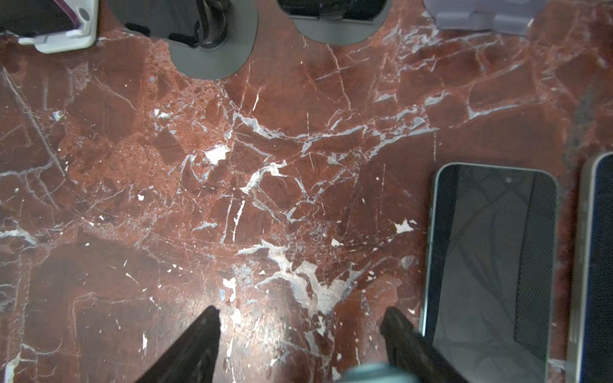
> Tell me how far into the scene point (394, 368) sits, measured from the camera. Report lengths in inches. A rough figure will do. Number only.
3
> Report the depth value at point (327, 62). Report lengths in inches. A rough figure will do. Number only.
7
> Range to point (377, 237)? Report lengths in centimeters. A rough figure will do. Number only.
16
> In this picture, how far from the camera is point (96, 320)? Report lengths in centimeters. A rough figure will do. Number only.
18
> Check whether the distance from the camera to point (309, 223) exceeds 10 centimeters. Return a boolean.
true
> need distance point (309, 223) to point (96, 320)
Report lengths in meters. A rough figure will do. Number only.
0.20
